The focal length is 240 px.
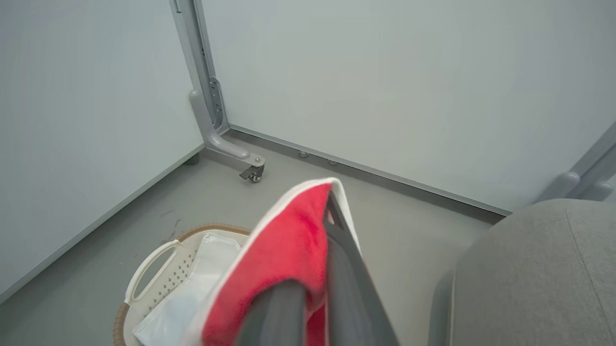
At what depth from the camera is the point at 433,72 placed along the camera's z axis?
482 millimetres

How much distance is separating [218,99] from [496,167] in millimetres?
804

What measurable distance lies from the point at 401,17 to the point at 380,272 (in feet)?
1.765

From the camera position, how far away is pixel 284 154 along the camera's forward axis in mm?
852

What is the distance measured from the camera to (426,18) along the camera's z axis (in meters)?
0.433

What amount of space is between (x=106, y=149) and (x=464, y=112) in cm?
77.1

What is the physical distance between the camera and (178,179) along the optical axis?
73.8cm

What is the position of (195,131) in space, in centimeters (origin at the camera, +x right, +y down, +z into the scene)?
(-33.1, -12.1, 69.4)

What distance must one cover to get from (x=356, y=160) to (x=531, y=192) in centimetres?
42.2

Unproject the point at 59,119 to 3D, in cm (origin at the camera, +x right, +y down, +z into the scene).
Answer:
(-44.1, -9.4, 39.8)

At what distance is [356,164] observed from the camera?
0.708 m

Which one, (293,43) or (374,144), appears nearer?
(293,43)

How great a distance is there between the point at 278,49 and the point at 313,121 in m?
0.208

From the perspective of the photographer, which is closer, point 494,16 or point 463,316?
point 463,316

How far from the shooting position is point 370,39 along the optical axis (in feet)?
1.623

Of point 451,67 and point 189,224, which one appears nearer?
point 451,67

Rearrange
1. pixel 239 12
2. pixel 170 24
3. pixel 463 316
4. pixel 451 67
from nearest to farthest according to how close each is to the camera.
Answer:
pixel 463 316
pixel 451 67
pixel 170 24
pixel 239 12

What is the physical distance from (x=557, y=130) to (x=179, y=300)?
79.3 centimetres

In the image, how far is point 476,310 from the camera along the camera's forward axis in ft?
1.033

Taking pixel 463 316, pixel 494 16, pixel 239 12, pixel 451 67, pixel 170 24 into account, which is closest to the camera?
pixel 463 316

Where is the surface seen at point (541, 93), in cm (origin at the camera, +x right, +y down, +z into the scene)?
(44.0, -14.9, 42.4)

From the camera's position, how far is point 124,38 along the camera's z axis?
0.450 metres

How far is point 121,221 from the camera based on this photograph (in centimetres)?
61.7
